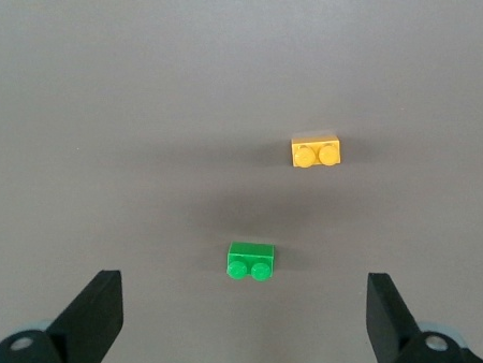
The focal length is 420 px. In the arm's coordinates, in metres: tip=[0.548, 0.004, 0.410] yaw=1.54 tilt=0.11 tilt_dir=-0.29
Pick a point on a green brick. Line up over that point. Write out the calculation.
Green brick: pixel (249, 262)
Spot straight below the gripper: (273, 112)
Gap right in the image ≈ -0.035 m
Gap up in the image ≈ -0.200 m
Image right, in the arm's axes = (cos(yaw), sin(yaw)) = (cos(1.54), sin(1.54)) = (0.031, 1.000)
Image up, in the arm's axes = (-sin(yaw), cos(yaw)) = (-1.000, 0.031)
Move = gap right × image right + gap up × image up = -0.035 × (0.031, 1.000) + (-0.200) × (-1.000, 0.031) = (0.199, -0.041) m
Goal = tip + move = (0.548, 0.004) + (0.199, -0.041) = (0.747, -0.037) m
Length of the move = √(0.199² + (-0.041)²) = 0.203 m
Lined up before moving (within 0.02 m)? 0.203 ≥ 0.02, so no
